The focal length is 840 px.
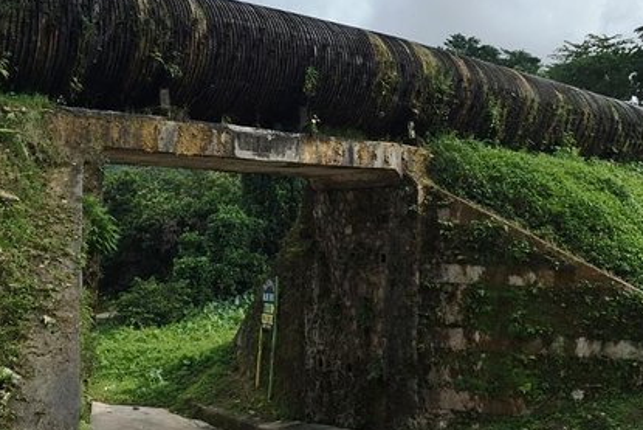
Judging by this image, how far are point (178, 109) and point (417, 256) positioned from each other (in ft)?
10.6

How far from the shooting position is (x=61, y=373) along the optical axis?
4676mm

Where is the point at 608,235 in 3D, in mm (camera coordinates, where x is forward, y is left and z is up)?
(10025, -3390, -234)

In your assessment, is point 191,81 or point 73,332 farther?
point 191,81

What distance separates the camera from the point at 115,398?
15956mm

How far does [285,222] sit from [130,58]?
20.3 metres

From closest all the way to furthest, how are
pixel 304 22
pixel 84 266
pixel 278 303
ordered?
pixel 84 266
pixel 304 22
pixel 278 303

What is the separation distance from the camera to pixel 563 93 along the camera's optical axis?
501 inches

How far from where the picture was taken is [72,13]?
25.1 ft

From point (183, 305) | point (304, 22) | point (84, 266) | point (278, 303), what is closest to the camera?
point (84, 266)

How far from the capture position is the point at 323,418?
1095 centimetres

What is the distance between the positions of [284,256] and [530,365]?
452cm

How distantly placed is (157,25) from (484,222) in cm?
423

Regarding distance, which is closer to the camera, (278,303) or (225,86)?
(225,86)

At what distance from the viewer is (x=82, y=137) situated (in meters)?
7.22

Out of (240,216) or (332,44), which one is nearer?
(332,44)

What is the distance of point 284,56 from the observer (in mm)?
9082

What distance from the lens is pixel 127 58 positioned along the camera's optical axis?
794 centimetres

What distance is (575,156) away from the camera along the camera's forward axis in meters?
12.3

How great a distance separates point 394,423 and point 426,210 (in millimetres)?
2426

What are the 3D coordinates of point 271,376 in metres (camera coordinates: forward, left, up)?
(12.36, 0.72, -2.33)

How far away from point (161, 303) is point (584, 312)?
17130 mm

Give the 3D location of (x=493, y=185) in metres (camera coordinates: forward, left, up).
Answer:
(10.31, -2.10, 0.36)
